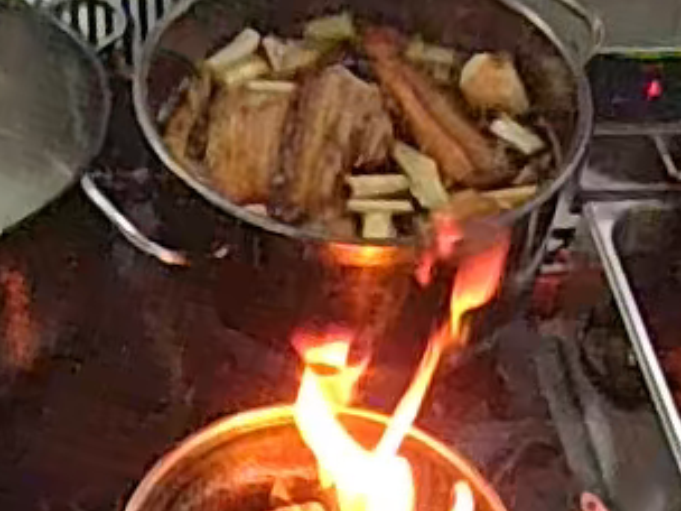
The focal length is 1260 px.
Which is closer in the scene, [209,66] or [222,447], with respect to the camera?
[222,447]

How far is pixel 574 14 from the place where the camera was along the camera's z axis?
958mm

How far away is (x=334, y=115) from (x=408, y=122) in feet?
0.200

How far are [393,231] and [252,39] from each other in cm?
21.6

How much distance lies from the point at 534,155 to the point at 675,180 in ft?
0.947

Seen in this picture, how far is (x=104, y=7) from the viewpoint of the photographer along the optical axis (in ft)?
3.316

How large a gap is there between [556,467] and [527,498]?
3.1 cm

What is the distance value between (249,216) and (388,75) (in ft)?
0.685

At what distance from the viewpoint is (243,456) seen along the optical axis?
0.807m

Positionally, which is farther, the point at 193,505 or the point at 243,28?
the point at 243,28

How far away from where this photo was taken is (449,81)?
0.982m

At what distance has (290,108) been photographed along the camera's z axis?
923mm

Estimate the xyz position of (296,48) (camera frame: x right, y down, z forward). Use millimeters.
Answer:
(-34, -161, 979)

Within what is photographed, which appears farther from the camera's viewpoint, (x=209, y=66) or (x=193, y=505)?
(x=209, y=66)

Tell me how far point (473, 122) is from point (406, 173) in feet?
0.307

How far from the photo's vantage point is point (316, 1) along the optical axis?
0.979 meters

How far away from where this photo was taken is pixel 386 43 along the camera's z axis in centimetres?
98.7

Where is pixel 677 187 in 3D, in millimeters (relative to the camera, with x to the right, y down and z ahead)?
(307, -62, 1156)

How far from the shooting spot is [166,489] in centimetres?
78.6

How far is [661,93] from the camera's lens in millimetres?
1150

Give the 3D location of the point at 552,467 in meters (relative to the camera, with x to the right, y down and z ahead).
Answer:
(0.155, 0.155, 0.919)
